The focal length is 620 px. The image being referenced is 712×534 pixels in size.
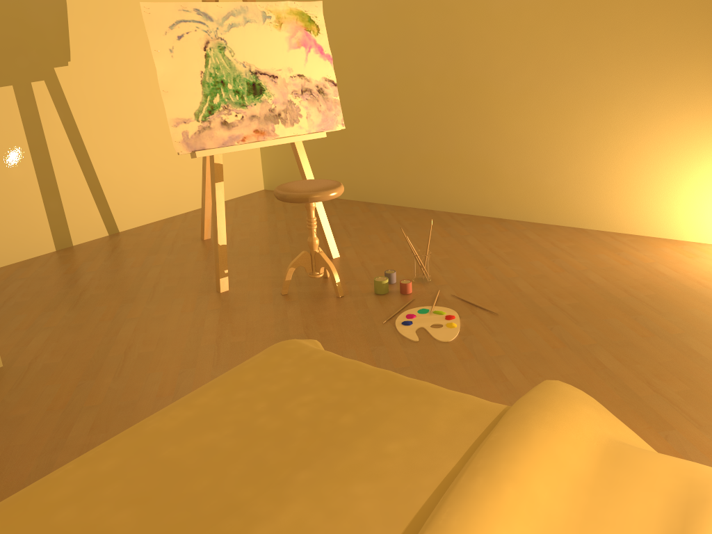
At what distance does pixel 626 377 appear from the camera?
225 centimetres

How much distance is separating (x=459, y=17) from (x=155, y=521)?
3.79 meters

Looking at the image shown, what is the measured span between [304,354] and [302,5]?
247 centimetres

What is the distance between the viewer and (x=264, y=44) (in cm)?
329

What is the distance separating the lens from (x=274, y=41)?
10.9 feet

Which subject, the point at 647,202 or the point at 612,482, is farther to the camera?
the point at 647,202

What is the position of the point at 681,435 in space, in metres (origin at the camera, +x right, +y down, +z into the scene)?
(1.01, 0.52, 1.92)

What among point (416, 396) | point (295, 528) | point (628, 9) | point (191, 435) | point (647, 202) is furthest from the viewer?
point (647, 202)

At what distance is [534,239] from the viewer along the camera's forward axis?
3.84m

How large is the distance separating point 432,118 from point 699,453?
3.08 m

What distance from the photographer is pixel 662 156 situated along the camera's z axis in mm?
3591

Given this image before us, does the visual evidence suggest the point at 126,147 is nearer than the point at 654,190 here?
No

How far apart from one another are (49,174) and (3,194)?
32 centimetres

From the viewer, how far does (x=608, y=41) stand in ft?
11.7

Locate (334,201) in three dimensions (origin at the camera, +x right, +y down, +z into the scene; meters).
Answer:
(-0.18, -0.53, 5.04)

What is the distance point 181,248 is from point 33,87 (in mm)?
1350

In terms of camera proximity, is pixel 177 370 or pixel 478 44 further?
pixel 478 44

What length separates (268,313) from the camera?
9.78 feet

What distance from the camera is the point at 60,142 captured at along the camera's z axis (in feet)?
13.3

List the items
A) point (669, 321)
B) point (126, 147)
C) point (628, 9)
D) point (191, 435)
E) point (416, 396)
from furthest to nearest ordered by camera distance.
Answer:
point (126, 147), point (628, 9), point (669, 321), point (416, 396), point (191, 435)

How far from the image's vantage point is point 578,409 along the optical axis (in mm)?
1270

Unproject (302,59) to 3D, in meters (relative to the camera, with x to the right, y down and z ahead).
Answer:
(-0.30, -1.16, 3.44)

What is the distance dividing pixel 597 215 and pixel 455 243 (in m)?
0.94
